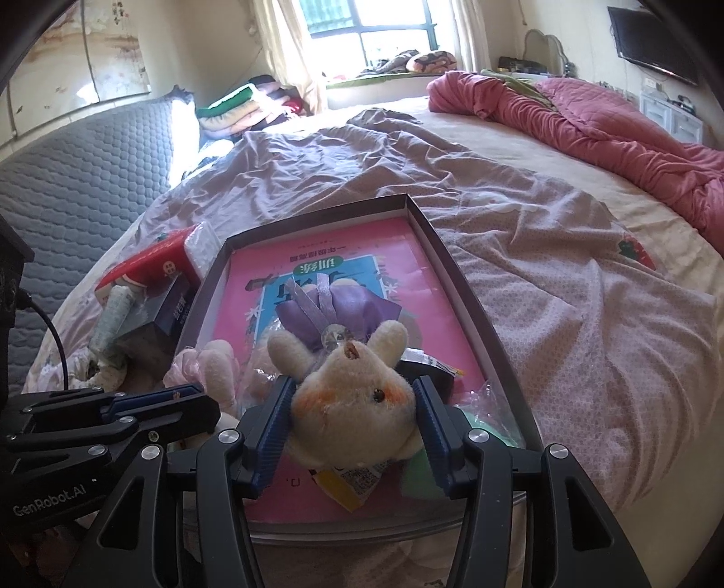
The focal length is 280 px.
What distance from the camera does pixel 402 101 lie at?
137.8cm

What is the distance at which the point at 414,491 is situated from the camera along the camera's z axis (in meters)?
0.11

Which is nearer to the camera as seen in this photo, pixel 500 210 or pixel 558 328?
pixel 558 328

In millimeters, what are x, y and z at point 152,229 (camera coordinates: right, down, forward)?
(-512, -202, 543)

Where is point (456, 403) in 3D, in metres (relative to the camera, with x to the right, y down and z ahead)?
(0.059, 0.055, 0.152)

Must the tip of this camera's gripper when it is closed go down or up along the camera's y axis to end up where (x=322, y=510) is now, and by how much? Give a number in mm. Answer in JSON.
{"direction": "down", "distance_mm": 73}

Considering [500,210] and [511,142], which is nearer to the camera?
[500,210]

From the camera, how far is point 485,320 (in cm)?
15.9

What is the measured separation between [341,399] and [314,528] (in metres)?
0.09

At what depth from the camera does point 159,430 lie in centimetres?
8.7

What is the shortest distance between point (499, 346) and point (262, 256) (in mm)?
262

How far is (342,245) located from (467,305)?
6.13 inches

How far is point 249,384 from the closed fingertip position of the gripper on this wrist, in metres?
0.06

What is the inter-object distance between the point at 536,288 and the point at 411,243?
0.428ft

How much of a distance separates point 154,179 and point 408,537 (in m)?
1.42

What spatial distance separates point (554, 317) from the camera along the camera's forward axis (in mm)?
172

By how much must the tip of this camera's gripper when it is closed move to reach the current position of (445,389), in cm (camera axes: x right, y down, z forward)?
(4.8, 0.7, 1.5)

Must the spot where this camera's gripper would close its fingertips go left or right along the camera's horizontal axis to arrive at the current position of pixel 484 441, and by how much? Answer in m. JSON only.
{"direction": "right", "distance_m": 0.038}

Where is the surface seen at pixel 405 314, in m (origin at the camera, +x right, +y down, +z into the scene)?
(0.037, 0.003, 0.212)

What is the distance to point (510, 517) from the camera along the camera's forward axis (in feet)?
0.14

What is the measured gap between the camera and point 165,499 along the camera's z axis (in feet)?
0.16

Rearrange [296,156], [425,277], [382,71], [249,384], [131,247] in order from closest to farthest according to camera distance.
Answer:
[249,384] < [425,277] < [131,247] < [296,156] < [382,71]

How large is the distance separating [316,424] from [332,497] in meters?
0.06

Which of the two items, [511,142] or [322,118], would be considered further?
[322,118]

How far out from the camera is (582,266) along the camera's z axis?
20.5 centimetres

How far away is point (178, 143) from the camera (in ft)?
3.62

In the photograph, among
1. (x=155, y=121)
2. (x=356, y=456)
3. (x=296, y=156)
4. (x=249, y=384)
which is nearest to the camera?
(x=356, y=456)
